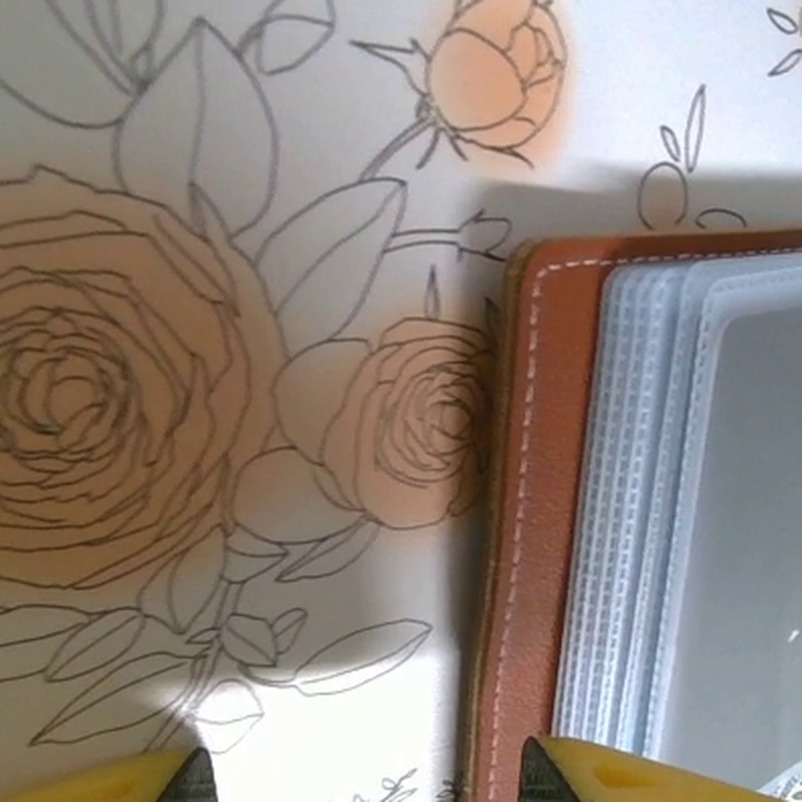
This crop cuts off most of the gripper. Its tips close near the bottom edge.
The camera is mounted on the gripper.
how much to move the arm left or right and up or down so it lines up with the card holder near (x=504, y=607)
Give it in centimeters. Leave out the unit. Use signs: + is left and down. -> -1.8, -1.3
how much to move the arm left or right and up or down so it lines up with the grey card near (x=798, y=506)
Give it in centimeters. Leave out the unit. Positive means left and down. -> -6.5, -1.9
In the approach direction, what's the distance between the fingertips and the card holder near (x=504, y=607), in centimeters? Leave out the unit. -> 1.6
